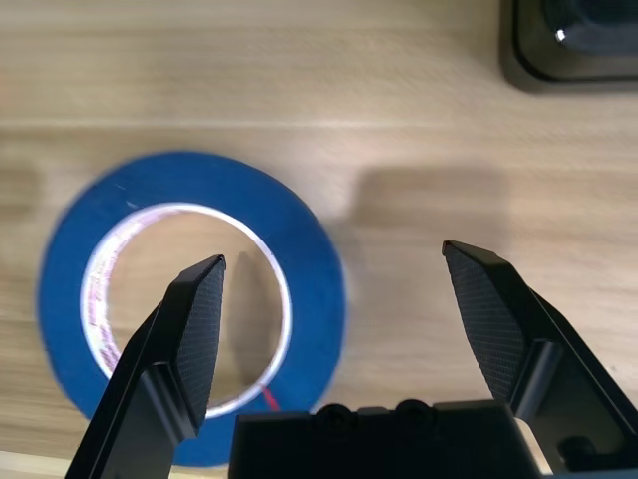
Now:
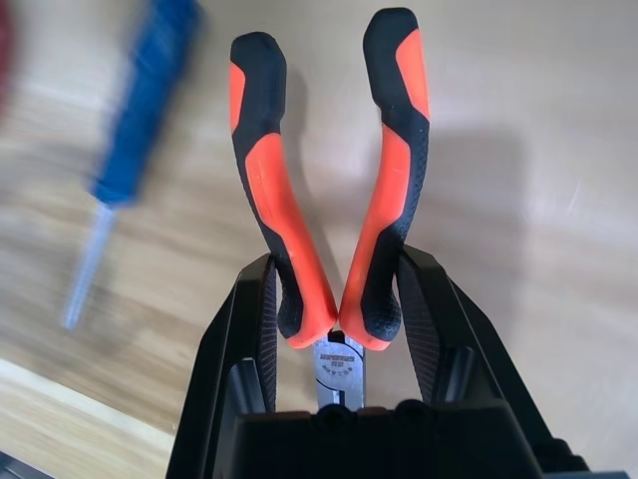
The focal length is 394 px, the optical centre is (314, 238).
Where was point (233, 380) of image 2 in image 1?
on the gripper
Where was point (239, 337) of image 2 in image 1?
on the gripper
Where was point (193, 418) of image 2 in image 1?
on the gripper
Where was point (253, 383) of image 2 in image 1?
on the gripper
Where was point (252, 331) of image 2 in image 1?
on the gripper
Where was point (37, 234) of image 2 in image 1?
out of view
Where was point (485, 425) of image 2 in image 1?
on the gripper
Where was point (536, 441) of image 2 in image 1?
on the gripper
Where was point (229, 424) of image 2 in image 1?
on the gripper
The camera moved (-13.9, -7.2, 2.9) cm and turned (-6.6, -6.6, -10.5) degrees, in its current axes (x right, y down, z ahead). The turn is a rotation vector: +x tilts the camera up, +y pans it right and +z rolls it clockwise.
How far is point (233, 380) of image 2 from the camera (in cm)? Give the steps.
Match in image 1: it moves with the camera, so can't triangulate
Estimated depth ≈ 7.9 cm
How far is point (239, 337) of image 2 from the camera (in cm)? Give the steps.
Match in image 1: it moves with the camera, so can't triangulate
Estimated depth ≈ 8.7 cm
